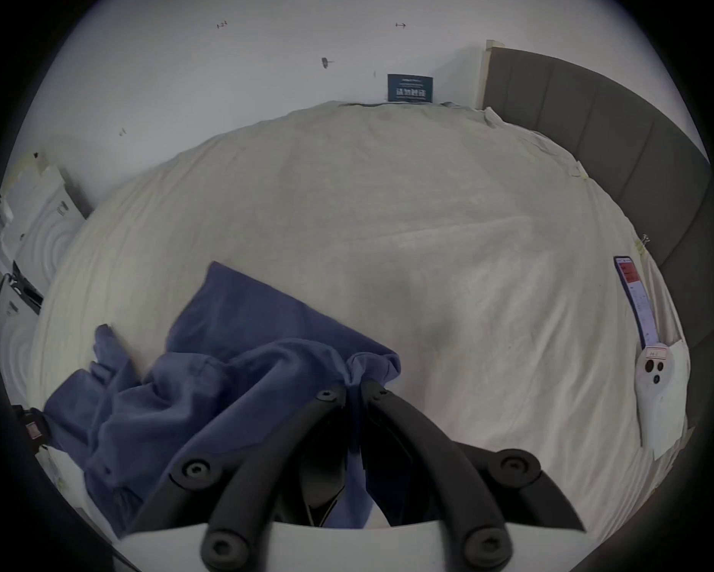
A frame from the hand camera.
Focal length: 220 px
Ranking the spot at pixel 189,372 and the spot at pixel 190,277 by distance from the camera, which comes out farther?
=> spot at pixel 190,277
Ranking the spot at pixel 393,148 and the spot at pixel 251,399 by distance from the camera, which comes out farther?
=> spot at pixel 393,148
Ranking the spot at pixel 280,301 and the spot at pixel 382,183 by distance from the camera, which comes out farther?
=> spot at pixel 382,183
